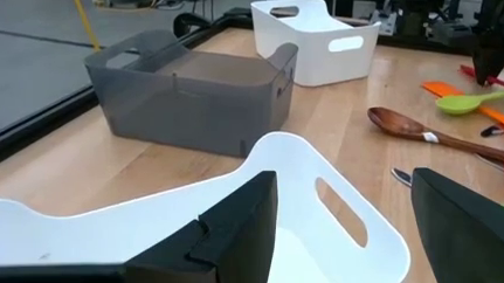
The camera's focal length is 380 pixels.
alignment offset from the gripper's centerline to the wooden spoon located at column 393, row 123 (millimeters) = right by 86, then down by 98
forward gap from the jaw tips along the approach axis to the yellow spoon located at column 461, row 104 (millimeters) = 353
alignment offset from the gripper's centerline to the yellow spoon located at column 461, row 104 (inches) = right by 7.1, then down by 3.6
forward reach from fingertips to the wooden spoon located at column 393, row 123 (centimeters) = 30.3
